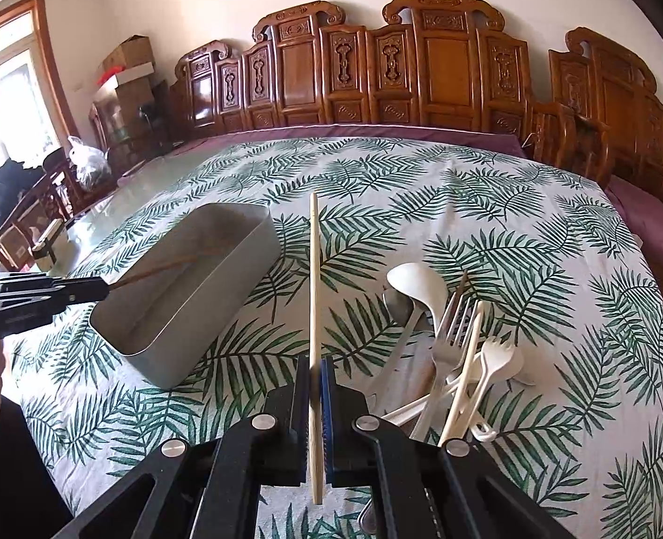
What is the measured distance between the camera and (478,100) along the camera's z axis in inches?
36.12

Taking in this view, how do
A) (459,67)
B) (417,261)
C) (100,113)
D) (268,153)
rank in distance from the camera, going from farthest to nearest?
(100,113), (459,67), (268,153), (417,261)

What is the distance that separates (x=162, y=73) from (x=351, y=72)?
4.836 ft

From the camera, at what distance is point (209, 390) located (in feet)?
0.661

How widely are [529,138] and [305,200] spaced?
0.945 metres

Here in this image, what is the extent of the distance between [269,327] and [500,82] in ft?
4.111

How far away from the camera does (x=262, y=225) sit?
27.6 centimetres

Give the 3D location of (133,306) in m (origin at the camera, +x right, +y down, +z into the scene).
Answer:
(-0.216, 0.036, 0.260)

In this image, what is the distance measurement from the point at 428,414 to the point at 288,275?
190 millimetres

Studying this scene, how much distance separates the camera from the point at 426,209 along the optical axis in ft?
1.173

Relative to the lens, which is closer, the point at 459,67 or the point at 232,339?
the point at 232,339

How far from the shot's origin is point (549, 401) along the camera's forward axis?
154mm

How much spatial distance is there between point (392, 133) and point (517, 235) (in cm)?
84.4

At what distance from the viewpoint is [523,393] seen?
0.165 meters

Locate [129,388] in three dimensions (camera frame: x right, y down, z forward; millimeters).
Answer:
(-190, 108, 205)

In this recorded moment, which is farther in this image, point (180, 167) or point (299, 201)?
point (180, 167)

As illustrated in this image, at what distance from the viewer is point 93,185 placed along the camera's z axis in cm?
133.8

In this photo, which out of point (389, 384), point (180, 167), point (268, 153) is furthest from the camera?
point (180, 167)

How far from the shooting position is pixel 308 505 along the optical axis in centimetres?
13.2

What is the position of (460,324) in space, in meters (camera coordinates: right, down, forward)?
(0.103, 0.041, 0.210)

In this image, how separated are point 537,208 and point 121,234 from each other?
73.2 centimetres

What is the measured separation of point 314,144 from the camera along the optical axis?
2.071 ft

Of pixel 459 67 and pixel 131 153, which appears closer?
pixel 459 67
